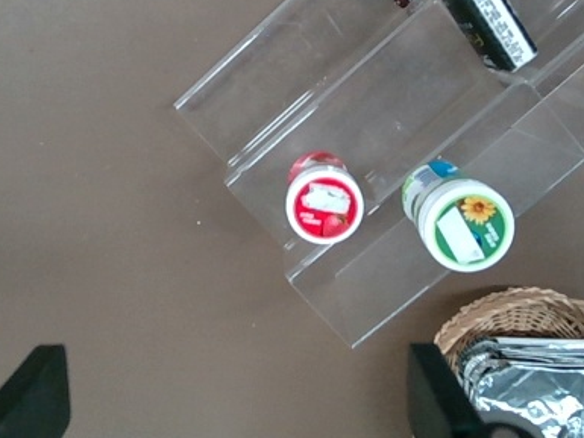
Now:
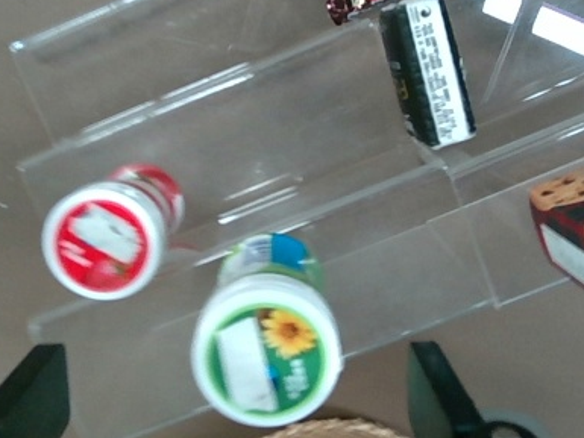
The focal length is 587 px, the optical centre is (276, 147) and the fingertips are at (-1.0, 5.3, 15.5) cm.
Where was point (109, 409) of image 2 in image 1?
[357, 316]
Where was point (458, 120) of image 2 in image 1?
[523, 47]
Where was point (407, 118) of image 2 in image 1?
[486, 58]
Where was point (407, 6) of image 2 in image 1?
out of view
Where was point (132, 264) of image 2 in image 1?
[348, 213]
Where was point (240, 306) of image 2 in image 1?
[445, 203]
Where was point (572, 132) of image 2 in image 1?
out of view
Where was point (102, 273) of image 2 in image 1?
[331, 225]
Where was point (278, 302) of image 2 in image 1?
[466, 193]
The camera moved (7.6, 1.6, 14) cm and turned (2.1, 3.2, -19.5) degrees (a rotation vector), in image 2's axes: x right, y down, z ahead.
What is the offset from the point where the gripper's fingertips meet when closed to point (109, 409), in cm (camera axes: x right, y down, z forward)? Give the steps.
Match in image 1: (357, 316)
Lens distortion: small
With the camera's turn undone = (357, 316) rotated by (-2.1, -3.2, 19.5) degrees = (260, 351)
Disparity in x = 260 − 109 = 151 px
Pixels from centre = 260 − 276 = -16 px
Depth = (focal length × move right − pixels from centre × move ahead) ÷ disparity = (587 × 7.6 − (-16) × 14) ÷ 151 = (4461.2 − (-224)) ÷ 151 = 4685.2 ÷ 151 = 31.0 cm
Right of the camera ≈ -8.9 cm
Down from the camera ≈ 14.0 cm
Offset = (right, down, depth) − fingertips = (-8.9, 14.0, 31.0) − (-1.0, 5.3, 15.5) = (-7.9, 8.7, 15.5) cm
Between the fingers? no
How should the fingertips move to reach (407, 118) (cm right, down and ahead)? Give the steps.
Match in image 1: (486, 58)
Lens distortion: small
With the camera's turn undone = (486, 58) rotated by (-2.1, -3.2, 19.5) degrees = (463, 149)
Disparity in x = 463 − 407 = 56 px
Pixels from centre = 463 − 276 = 187 px
Depth = (focal length × move right − pixels from centre × move ahead) ÷ disparity = (587 × 7.6 − 187 × 14) ÷ 56 = (4461.2 − 2618) ÷ 56 = 1843.2 ÷ 56 = 32.9 cm
Right of the camera = (x − centre x) × depth ÷ focal length = (407 − 276) × 32.9 ÷ 587 = 7.3 cm
Down from the camera = (y − centre y) × depth ÷ focal length = (118 − 147) × 32.9 ÷ 587 = -1.6 cm
Offset = (right, down, depth) − fingertips = (7.3, -1.6, 32.9) − (-1.0, 5.3, 15.5) = (8.3, -6.9, 17.4) cm
Between the fingers? no
